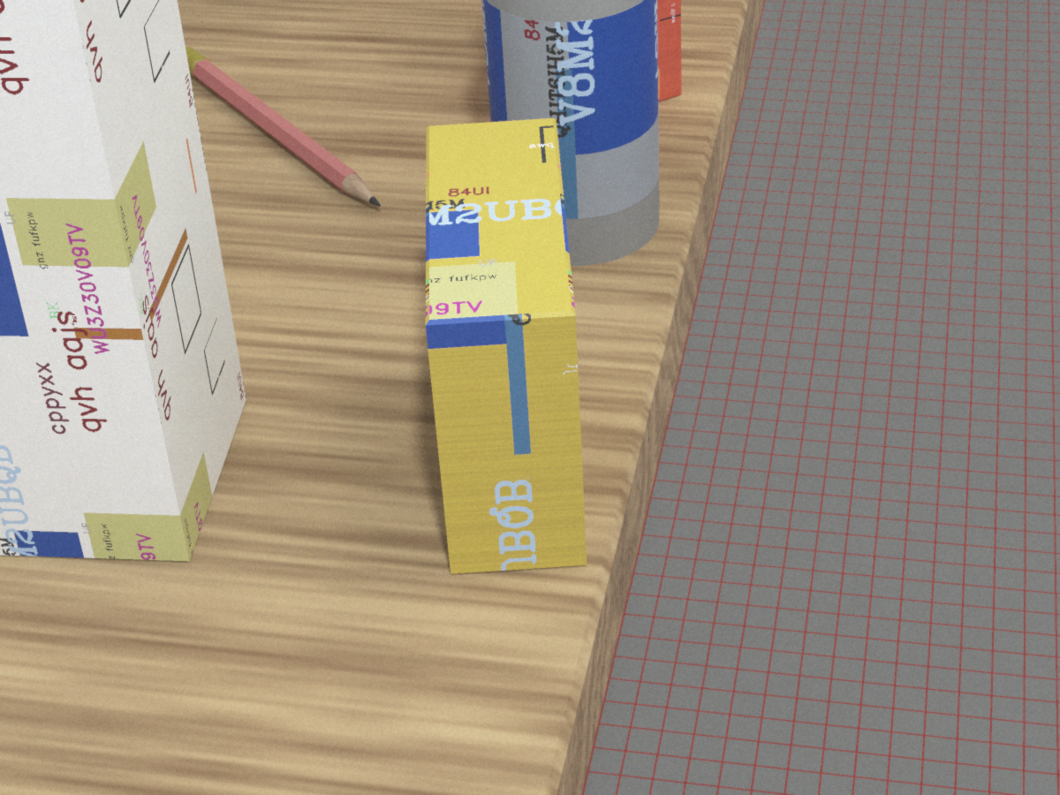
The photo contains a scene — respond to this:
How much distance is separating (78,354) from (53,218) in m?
0.033

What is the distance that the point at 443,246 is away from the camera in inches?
16.64

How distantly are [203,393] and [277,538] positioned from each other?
0.122 ft

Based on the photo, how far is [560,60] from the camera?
0.501 m

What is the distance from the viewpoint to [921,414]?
156.7cm

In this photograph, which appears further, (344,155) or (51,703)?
(344,155)

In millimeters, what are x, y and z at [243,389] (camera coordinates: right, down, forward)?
(-71, -2, 494)

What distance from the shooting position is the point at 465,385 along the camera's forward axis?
1.349 ft

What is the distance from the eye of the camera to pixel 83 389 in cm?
42.3

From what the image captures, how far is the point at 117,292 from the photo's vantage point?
40.6 centimetres

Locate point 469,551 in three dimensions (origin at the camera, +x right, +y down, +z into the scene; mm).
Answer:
(-13, 34, 439)

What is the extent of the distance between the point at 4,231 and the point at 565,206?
0.562ft

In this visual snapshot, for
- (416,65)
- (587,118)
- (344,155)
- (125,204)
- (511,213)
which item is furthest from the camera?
(416,65)

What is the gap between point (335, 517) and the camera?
46.1 cm

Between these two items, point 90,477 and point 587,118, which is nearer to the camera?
point 90,477

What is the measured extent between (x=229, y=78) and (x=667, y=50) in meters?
0.135

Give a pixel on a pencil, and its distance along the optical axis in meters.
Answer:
(278,127), 0.592 meters

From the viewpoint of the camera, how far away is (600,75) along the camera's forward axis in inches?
19.85
